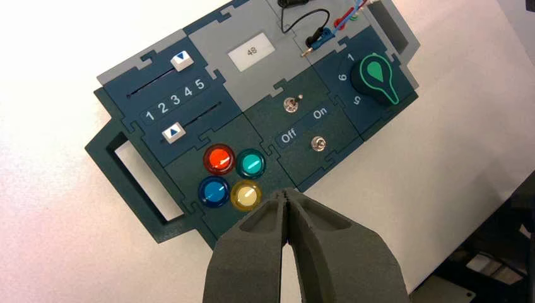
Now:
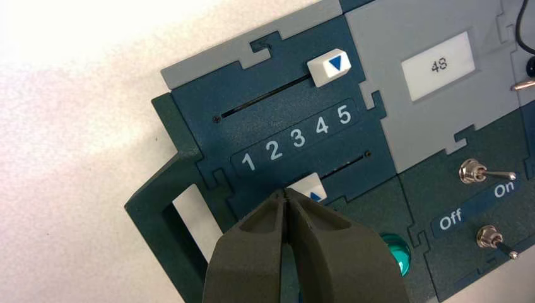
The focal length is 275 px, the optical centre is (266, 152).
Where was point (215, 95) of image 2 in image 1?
[126, 84]
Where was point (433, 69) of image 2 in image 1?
[249, 53]
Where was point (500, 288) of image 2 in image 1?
[401, 211]
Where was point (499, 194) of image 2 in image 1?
[317, 116]
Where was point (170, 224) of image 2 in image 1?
[112, 156]
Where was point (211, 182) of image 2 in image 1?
[130, 129]
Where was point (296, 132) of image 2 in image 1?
[173, 97]
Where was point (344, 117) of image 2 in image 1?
[200, 85]
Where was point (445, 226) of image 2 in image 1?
[286, 140]
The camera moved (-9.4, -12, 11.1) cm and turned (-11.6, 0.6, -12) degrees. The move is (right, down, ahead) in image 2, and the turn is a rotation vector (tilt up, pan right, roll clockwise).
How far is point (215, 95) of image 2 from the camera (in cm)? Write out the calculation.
Same point in image 1: (126, 84)
Lens distortion: small
With the camera's turn undone = (126, 84) rotated by (11.6, -0.6, 12) degrees = (135, -11)
Parallax in y = -11 − 95 = -106 px
Pixels from centre = -11 − 152 = -163 px
Depth = (focal length × move down − pixels from centre × move ahead) / parallax = (275 × (-12) − (-163) × 11.1) / (-106) = (-3300 − (-1809.3)) / (-106) = -1490.7 / (-106) = 14.1 cm
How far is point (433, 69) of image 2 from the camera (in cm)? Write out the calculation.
Same point in image 1: (249, 53)
Lens distortion: small
With the camera's turn undone = (249, 53) rotated by (11.6, -0.6, 12) degrees = (274, -17)
Parallax in x = 274 − 433 = -159 px
Pixels from centre = 274 − 266 = 8 px
Depth = (focal length × move right − pixels from centre × move ahead) / parallax = (275 × (-9.4) − 8 × 11.1) / (-159) = (-2585 − 88.8) / (-159) = -2673.8 / (-159) = 16.8 cm
